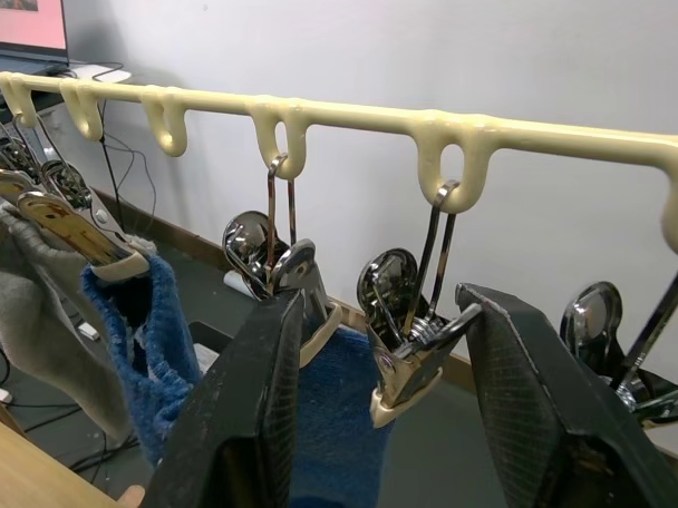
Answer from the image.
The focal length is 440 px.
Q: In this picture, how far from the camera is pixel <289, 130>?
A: 11.4 cm
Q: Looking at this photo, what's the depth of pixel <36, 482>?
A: 28.4 cm
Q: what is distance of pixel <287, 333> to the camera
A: 8.1 cm
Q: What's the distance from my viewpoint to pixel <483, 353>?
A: 8.9 cm
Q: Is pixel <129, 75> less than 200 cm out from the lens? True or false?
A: true
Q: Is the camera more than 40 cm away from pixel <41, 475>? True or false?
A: false
